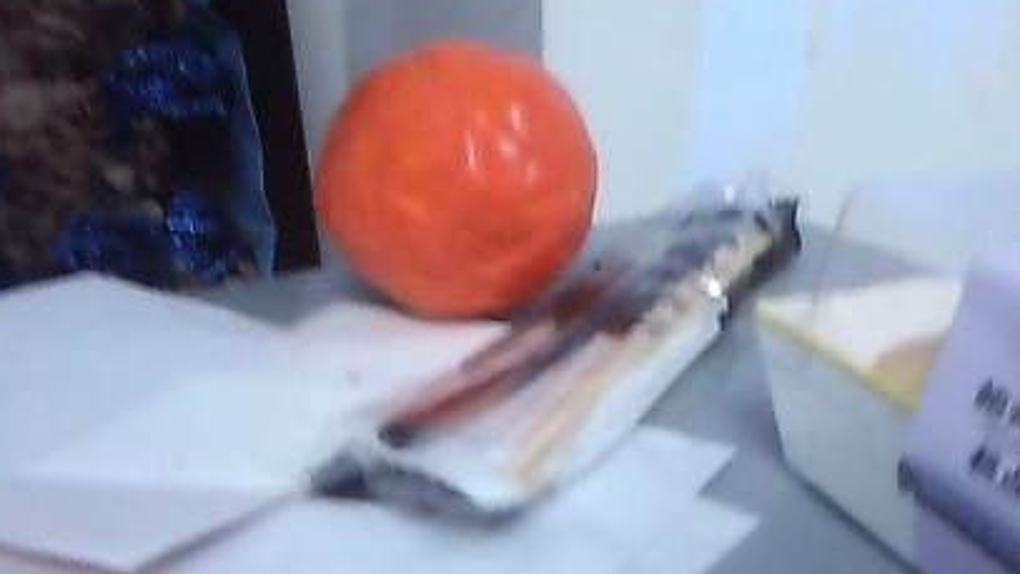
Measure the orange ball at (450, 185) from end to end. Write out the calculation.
True size ~ 7.3 cm
Edges: (362, 274), (555, 81)
Size in pixels = sqrt((555 - 362)**2 + (274 - 81)**2) = 273 px
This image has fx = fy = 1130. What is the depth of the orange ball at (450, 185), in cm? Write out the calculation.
Distance from the camera = focal length * true size / size in pixels = 1130 * 7.3 / 273 = 30.2 cm
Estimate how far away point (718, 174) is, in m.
0.653
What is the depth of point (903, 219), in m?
0.773
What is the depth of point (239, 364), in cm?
27.6
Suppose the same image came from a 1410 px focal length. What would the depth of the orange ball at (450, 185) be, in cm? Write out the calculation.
Distance from the camera = focal length * true size / size in pixels = 1410 * 7.3 / 273 = 37.7 cm
